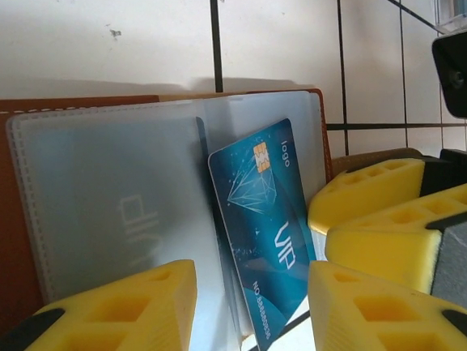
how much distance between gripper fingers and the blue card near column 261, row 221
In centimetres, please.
About 4 centimetres straight-line.
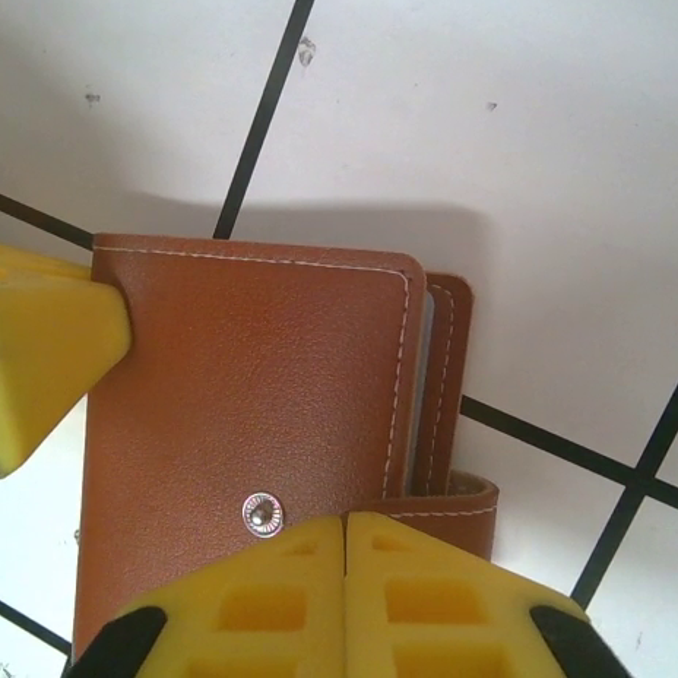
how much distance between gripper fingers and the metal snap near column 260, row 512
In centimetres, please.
About 2 centimetres straight-line.
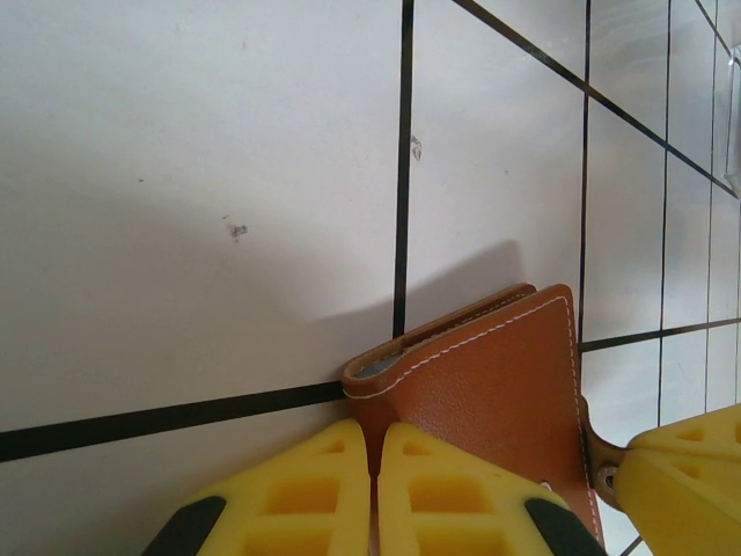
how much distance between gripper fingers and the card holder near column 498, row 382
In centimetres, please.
About 3 centimetres straight-line.
